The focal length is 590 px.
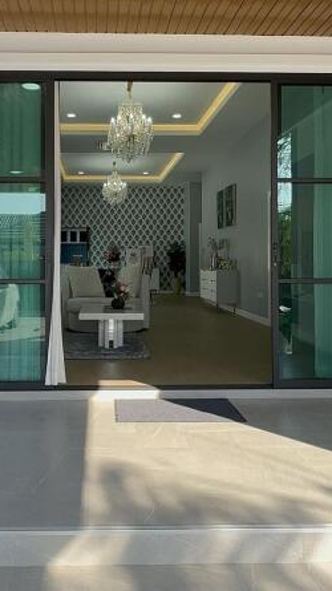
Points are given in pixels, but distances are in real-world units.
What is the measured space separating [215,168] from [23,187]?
26.2 feet

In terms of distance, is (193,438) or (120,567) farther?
(193,438)

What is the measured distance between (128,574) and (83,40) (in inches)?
137

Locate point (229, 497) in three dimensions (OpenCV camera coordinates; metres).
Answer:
(0.27, 0.88, 2.72)

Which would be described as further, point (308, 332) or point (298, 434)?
point (308, 332)

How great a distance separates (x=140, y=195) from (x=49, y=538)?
12812 mm

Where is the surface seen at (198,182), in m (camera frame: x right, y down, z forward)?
(0.74, -2.66, 13.86)

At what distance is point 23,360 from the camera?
4.43m

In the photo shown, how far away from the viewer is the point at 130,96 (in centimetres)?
744

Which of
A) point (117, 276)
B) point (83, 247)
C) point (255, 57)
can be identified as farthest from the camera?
point (83, 247)

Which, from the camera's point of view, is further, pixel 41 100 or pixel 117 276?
pixel 117 276

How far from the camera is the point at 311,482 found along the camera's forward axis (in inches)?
114

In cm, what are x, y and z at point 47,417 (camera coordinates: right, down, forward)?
(-79, 79, 391)

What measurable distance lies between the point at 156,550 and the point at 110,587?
24 centimetres

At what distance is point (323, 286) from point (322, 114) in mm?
1303

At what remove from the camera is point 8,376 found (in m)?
4.42

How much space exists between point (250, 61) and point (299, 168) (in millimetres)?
880

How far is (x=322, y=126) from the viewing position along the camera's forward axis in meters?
4.57

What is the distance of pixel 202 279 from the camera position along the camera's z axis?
1266 cm

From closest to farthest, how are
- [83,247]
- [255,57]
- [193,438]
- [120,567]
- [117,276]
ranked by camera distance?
1. [120,567]
2. [193,438]
3. [255,57]
4. [117,276]
5. [83,247]

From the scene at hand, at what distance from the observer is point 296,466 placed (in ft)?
10.1

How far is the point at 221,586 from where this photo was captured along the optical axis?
7.46ft

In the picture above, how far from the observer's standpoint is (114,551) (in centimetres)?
237
